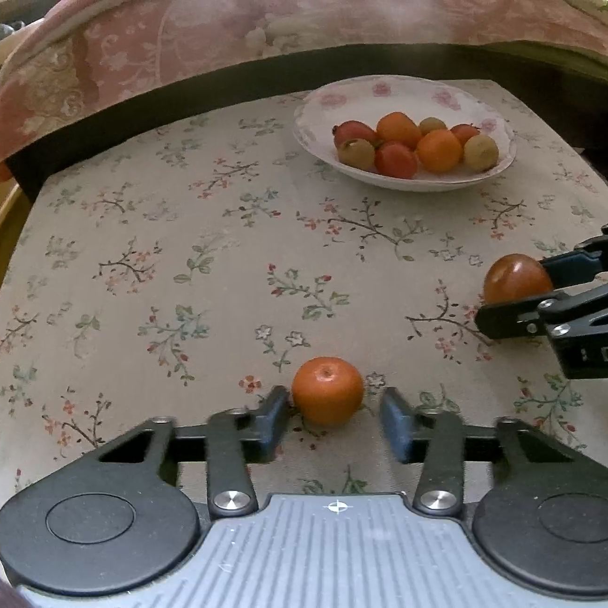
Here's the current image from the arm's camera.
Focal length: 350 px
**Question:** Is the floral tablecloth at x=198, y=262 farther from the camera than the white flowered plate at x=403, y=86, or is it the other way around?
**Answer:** The white flowered plate.

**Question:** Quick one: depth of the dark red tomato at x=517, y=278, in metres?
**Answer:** Maybe 0.163m.

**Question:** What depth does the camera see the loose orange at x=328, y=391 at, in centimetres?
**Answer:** Looks like 14.5cm.

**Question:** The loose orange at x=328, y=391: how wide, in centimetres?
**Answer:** 3.2cm

